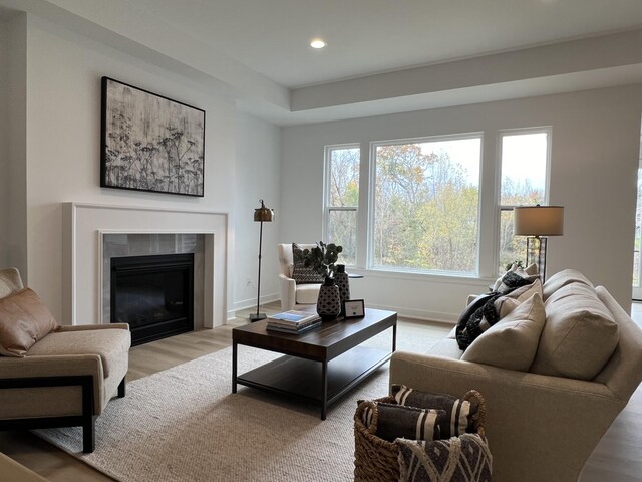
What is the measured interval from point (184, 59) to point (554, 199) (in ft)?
13.5

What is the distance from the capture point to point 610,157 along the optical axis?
4.21 meters

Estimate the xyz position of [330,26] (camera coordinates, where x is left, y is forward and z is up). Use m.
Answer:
(-0.08, 3.61, 1.91)

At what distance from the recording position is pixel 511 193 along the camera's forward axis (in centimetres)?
480

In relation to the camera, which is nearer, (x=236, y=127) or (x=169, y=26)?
(x=169, y=26)

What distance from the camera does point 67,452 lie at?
6.83 feet

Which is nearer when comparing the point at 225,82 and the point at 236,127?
the point at 225,82

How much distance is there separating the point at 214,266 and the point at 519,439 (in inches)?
141

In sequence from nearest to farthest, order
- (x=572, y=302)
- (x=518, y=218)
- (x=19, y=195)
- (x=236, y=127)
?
(x=572, y=302)
(x=19, y=195)
(x=518, y=218)
(x=236, y=127)

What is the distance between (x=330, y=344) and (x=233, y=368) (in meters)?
0.76

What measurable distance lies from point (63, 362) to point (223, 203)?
2.87 m

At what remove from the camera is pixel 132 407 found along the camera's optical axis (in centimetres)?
258

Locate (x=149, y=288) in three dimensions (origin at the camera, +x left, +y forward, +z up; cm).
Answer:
(174, 412, -48)

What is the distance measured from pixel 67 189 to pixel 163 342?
65.4 inches

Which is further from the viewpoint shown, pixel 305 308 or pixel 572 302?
pixel 305 308

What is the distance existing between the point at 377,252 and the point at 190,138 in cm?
287

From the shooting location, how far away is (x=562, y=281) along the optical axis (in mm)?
2586

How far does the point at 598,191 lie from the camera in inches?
169

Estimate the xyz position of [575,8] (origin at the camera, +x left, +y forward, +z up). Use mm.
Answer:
(-2034, 3246, 1857)

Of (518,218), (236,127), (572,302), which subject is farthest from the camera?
(236,127)

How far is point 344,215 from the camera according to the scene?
5859mm

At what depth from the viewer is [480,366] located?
1.70 meters

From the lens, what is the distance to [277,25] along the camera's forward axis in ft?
11.9
